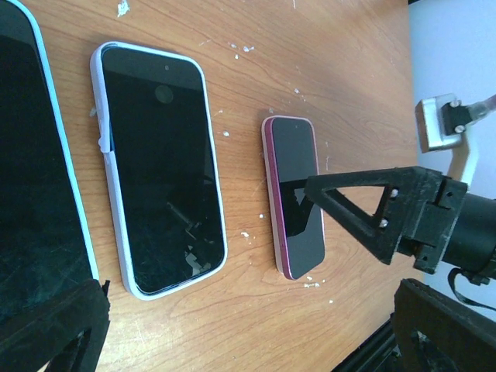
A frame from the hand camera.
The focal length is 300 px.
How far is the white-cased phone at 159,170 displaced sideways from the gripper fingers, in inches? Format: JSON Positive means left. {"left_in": 2.2}
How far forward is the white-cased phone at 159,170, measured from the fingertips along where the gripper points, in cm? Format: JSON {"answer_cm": 10.1}
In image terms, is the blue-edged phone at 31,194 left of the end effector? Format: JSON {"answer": true}
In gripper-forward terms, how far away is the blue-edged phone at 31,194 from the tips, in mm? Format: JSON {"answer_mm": 50}
